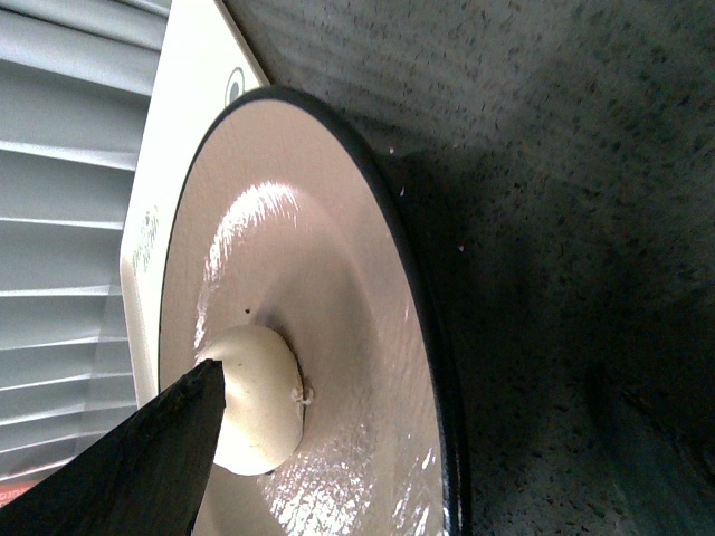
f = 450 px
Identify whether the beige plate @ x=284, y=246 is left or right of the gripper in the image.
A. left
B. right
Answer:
A. left
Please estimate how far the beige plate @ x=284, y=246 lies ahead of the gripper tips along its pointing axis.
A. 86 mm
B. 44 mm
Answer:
A. 86 mm
